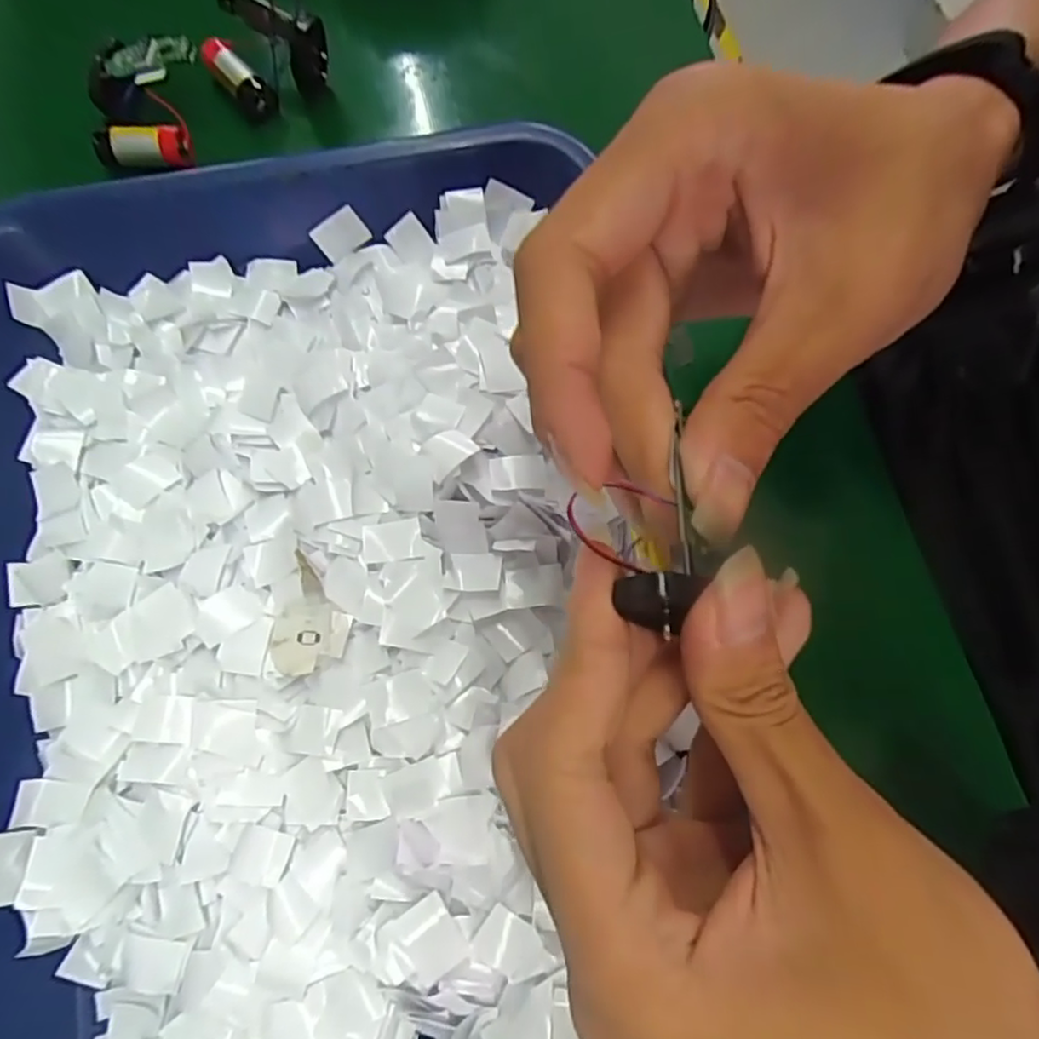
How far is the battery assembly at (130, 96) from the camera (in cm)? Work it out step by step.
Edges: (143, 38), (143, 172)
Real size ≈ 5.8 cm
Apparent size = 172 - 38 = 134 px
Focal length ≈ 650 px
Distance from the camera = focal length × real size / apparent size = 650 × 5.8 / 134 = 28.1 cm
